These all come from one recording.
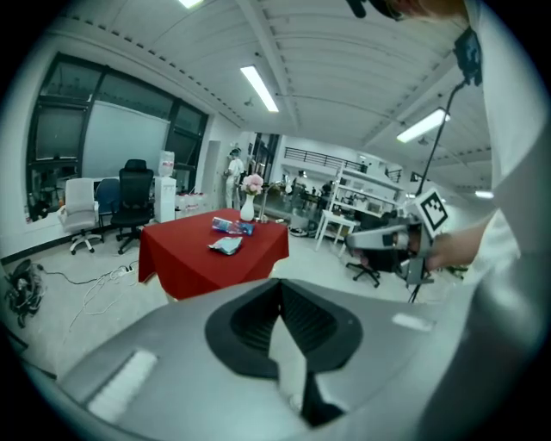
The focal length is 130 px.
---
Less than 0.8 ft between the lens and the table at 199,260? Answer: nope
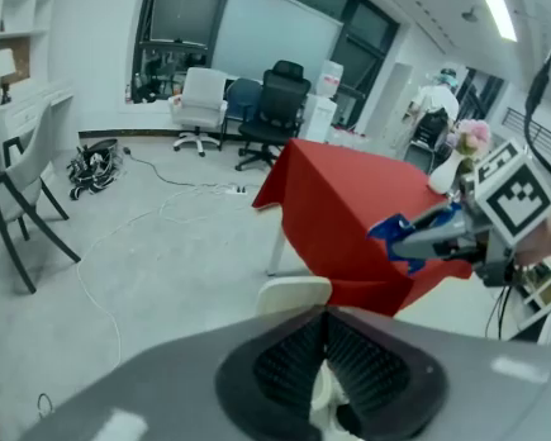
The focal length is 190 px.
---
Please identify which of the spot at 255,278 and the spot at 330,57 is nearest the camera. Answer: the spot at 255,278
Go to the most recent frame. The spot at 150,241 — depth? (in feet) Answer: 3.7 ft
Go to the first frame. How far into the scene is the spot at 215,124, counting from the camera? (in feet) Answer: 9.5 ft
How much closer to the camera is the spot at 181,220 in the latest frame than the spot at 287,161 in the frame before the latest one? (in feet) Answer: 12.4 ft
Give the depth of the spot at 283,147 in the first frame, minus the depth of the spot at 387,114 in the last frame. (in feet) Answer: 8.5 ft
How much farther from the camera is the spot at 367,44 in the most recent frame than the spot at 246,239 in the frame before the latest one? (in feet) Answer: 4.7 ft
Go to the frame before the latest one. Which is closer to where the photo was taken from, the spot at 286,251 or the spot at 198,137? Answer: the spot at 286,251
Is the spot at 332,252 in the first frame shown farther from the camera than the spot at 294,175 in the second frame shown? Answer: yep
